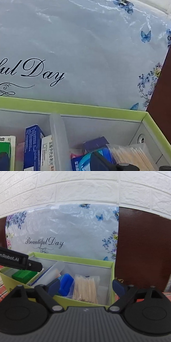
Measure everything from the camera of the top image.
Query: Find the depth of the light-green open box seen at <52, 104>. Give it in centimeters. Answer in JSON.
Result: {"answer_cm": 26.2}
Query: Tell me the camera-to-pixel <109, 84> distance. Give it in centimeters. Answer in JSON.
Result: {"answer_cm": 28.4}
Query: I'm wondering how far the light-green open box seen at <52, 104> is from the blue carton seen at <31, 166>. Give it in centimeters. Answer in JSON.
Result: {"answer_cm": 9.1}
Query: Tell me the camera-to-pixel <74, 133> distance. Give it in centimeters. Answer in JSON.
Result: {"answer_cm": 29.2}
